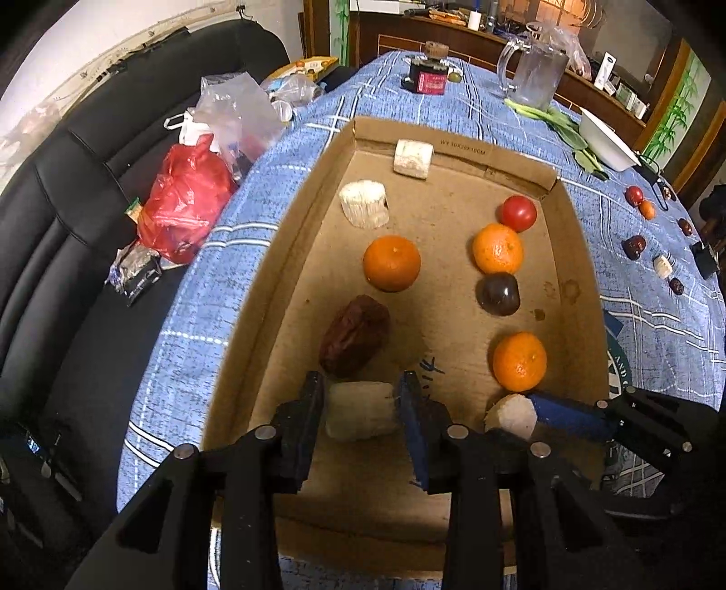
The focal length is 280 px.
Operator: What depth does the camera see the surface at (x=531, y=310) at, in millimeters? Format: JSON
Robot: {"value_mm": 170}
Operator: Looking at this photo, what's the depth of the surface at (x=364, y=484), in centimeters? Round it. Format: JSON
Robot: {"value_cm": 12}
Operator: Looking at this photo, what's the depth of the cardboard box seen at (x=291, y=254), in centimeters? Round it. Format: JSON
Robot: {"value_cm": 16}
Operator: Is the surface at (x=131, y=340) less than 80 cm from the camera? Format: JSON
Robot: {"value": true}
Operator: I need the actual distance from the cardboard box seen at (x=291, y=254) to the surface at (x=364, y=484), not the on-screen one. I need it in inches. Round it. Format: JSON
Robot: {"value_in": 5}
